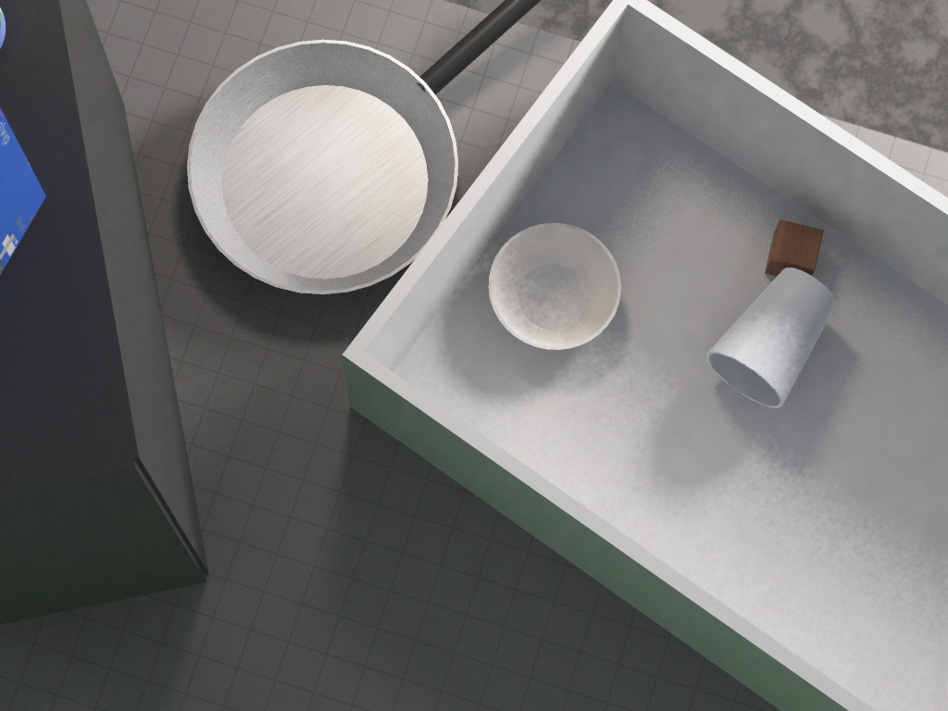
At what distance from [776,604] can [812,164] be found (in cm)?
38.0

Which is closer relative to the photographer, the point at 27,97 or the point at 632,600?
the point at 27,97

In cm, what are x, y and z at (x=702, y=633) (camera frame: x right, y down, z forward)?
(18.7, 22.8, 174.0)

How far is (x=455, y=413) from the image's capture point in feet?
6.121

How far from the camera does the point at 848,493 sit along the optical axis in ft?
6.080

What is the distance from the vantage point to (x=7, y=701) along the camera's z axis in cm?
179.4

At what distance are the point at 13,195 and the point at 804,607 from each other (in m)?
0.804

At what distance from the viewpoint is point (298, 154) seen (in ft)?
6.320

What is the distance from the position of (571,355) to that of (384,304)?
0.233 metres

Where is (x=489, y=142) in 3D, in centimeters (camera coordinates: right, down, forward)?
(1.4, -19.5, 193.7)

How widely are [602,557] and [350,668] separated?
0.800 feet

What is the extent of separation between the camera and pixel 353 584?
1.827 m

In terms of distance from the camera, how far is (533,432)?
1862mm

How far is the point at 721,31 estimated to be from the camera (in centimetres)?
274.3

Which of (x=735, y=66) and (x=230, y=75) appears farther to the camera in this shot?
(x=230, y=75)

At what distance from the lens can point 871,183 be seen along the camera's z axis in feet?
5.866
